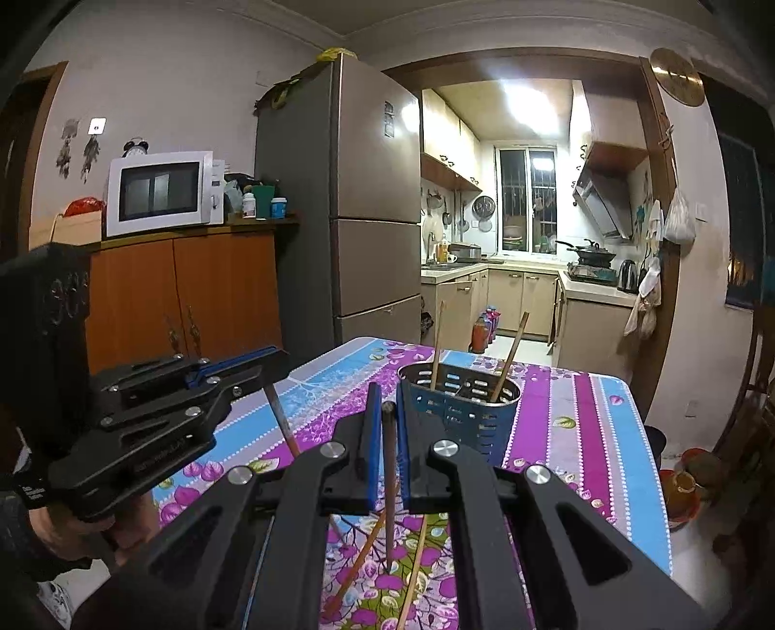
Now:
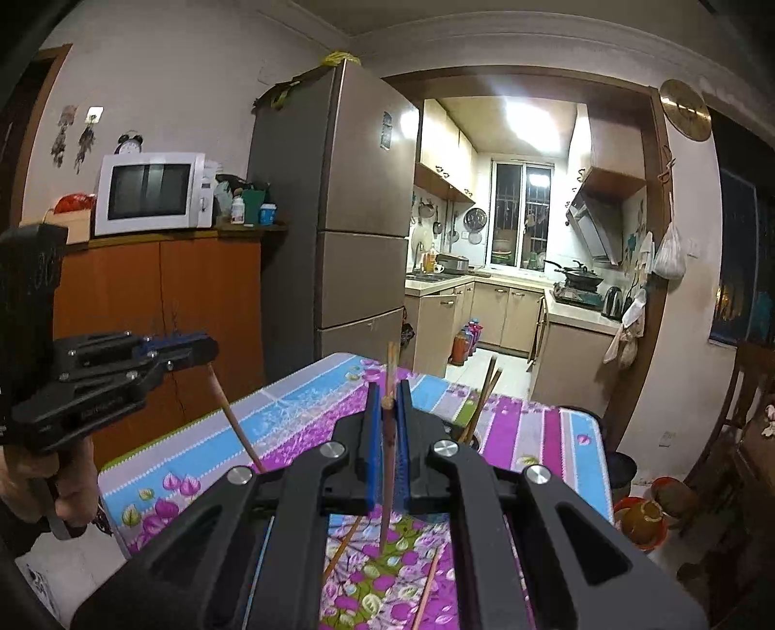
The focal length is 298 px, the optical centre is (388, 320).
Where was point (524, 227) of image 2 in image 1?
[532, 211]
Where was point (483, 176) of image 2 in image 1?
[487, 164]
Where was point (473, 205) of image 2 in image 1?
[481, 193]
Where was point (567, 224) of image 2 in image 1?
[575, 204]
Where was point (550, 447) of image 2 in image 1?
[584, 408]
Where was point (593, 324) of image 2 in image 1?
[610, 298]
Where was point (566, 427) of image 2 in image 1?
[598, 389]
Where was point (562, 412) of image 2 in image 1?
[592, 376]
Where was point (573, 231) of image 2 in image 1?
[582, 210]
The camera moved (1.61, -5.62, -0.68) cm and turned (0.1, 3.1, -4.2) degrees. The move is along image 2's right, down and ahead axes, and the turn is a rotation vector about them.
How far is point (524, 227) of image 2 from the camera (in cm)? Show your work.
Same point in image 1: (532, 211)
Lens distortion: too large to triangulate
Estimated depth ≈ 323.6 cm
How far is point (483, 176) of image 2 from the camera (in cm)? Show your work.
Same point in image 1: (487, 164)
Lens distortion: too large to triangulate
Estimated depth ≈ 319.2 cm
